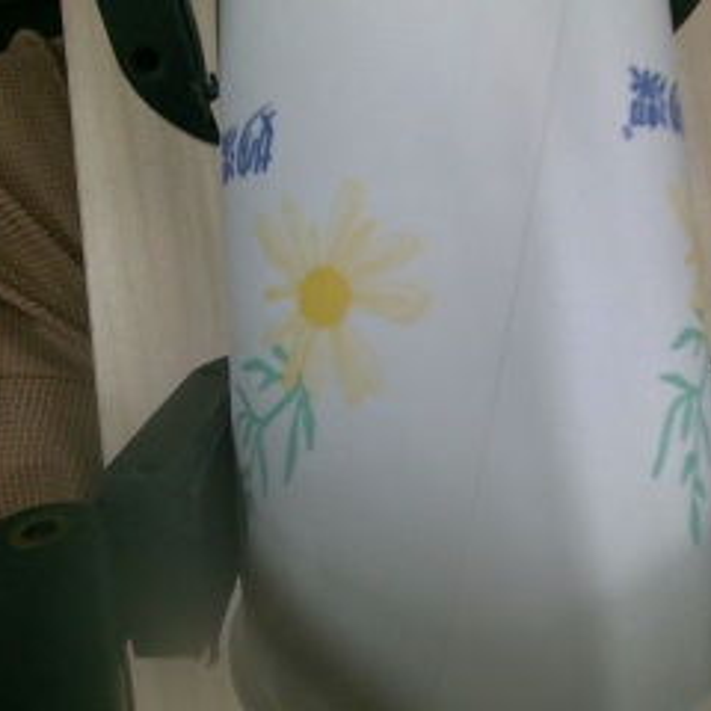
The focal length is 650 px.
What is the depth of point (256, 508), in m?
0.060
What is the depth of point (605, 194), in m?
0.052
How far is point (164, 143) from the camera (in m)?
0.153
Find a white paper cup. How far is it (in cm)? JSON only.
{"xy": [487, 570], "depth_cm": 5.1}
